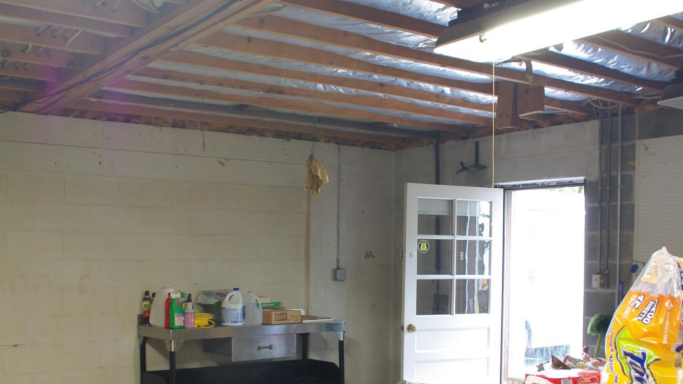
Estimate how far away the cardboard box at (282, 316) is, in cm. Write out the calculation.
Endpoints: (262, 317), (302, 315)
Physical span ≈ 32.0 cm
Span in pixels = √((302 − 262)² + (317 − 315)²) = 40 px
Focal length ≈ 770 px
Depth = focal length × physical span / span in pixels = 770 × 32.0 / 40 = 616.0 cm
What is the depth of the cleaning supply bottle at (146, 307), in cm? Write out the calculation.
Endpoints: (148, 290), (143, 325)
Physical span ≈ 25.9 cm
Span in pixels = √((148 − 143)² + (325 − 290)²) = 35 px
Depth = focal length × physical span / span in pixels = 770 × 25.9 / 35 = 569.8 cm
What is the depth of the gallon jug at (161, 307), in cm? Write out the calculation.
Endpoints: (169, 287), (154, 326)
Physical span ≈ 31.0 cm
Span in pixels = √((169 − 154)² + (326 − 287)²) = 42 px
Depth = focal length × physical span / span in pixels = 770 × 31.0 / 42 = 568.3 cm
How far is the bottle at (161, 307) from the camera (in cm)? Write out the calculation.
Endpoints: (169, 287), (154, 326)
Physical span ≈ 31.0 cm
Span in pixels = √((169 − 154)² + (326 − 287)²) = 42 px
Depth = focal length × physical span / span in pixels = 770 × 31.0 / 42 = 568.3 cm
